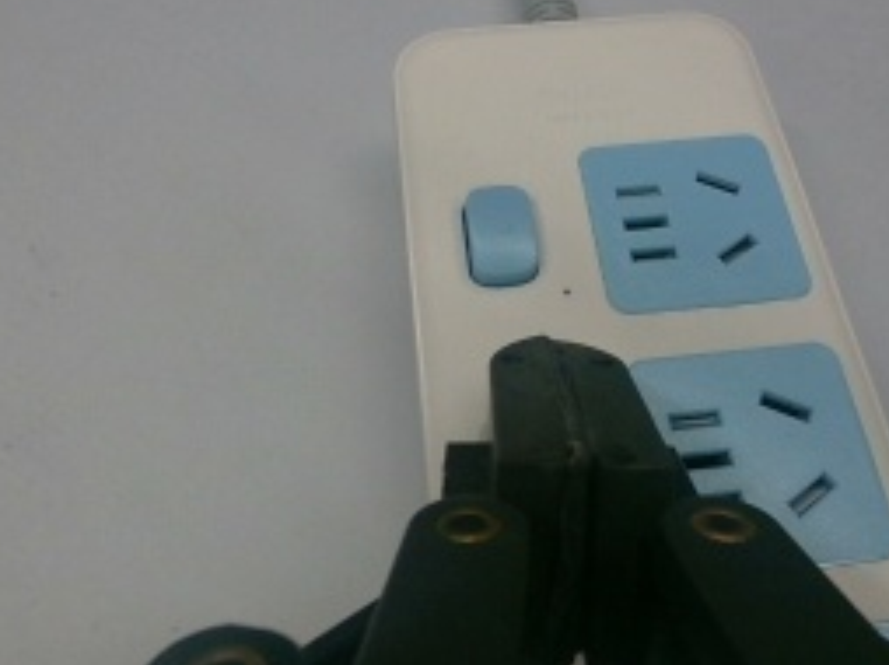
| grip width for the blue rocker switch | 1.2 centimetres |
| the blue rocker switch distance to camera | 12.5 centimetres |
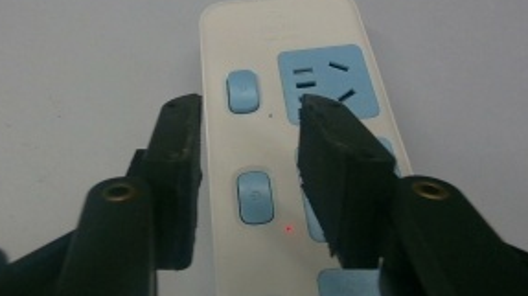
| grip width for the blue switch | 1.1 centimetres |
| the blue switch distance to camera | 13.7 centimetres |
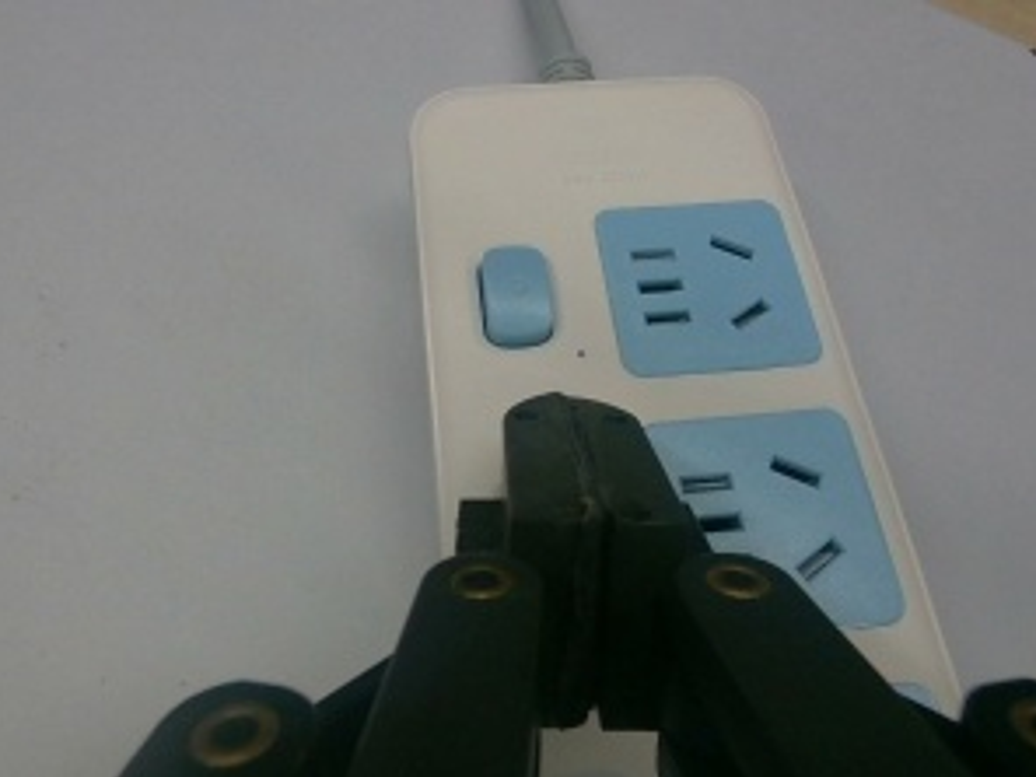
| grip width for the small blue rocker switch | 1.2 centimetres |
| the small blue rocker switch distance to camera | 12.6 centimetres |
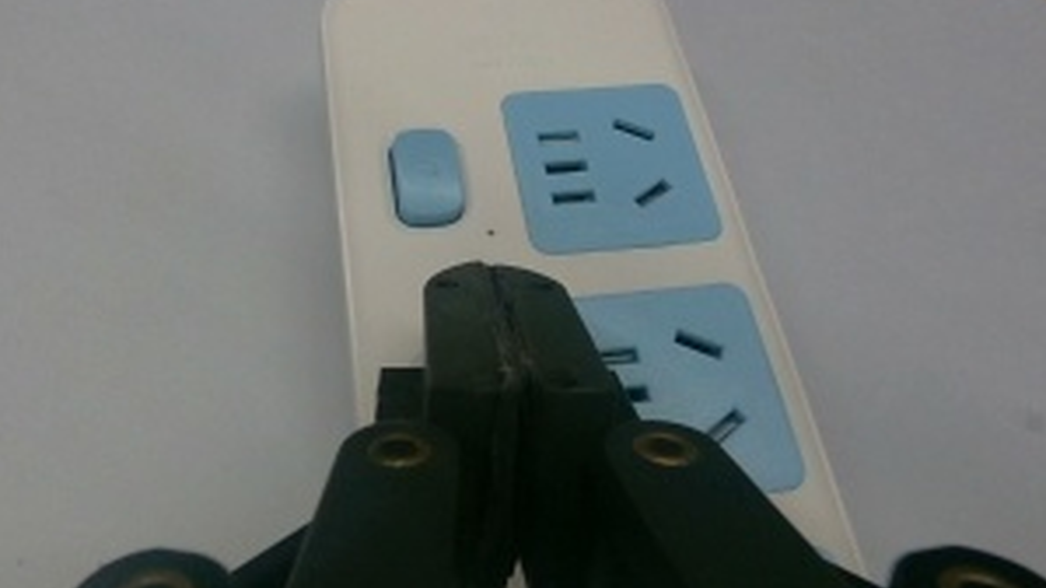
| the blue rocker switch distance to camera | 13.0 centimetres |
